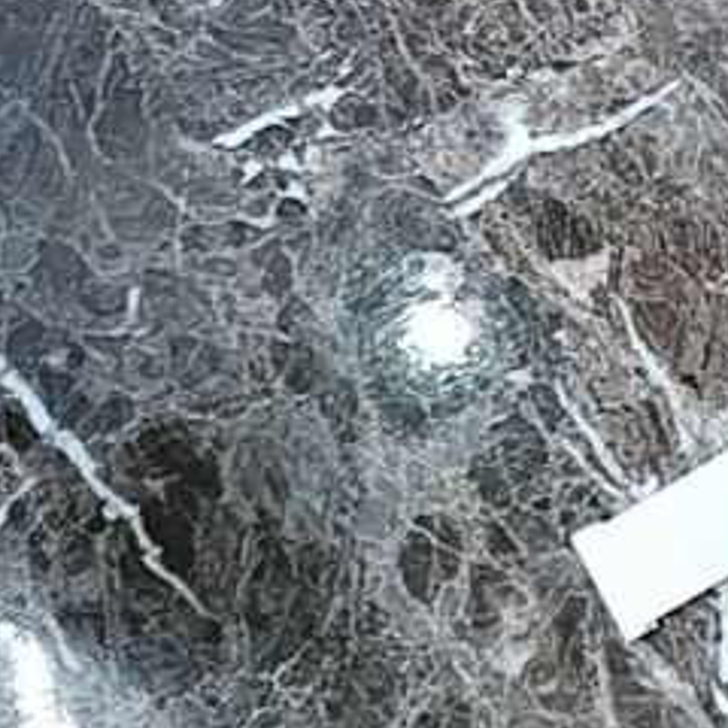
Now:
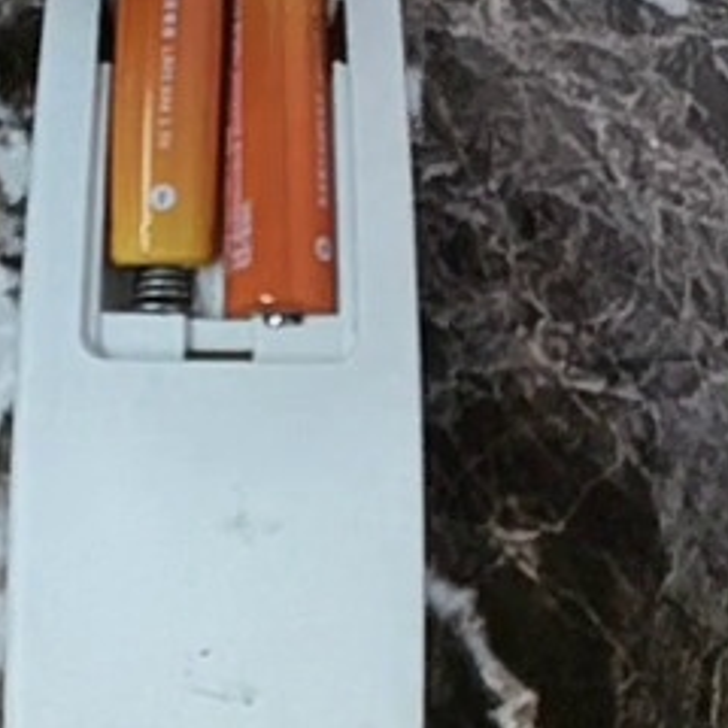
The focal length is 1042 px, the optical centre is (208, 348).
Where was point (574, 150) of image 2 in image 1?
[201, 311]
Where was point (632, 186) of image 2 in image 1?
[226, 323]
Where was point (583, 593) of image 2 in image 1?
[183, 505]
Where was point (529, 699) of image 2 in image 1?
[158, 551]
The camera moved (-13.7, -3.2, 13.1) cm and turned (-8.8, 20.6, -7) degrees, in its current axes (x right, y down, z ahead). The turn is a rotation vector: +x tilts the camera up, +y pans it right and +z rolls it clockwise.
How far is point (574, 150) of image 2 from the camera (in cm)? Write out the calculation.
Match in image 1: (201, 311)
Lens distortion: too large to triangulate
Depth by eye ≈ 11.9 cm
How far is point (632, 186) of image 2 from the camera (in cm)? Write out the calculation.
Match in image 1: (226, 323)
Lens distortion: too large to triangulate
Depth by eye ≈ 11.8 cm
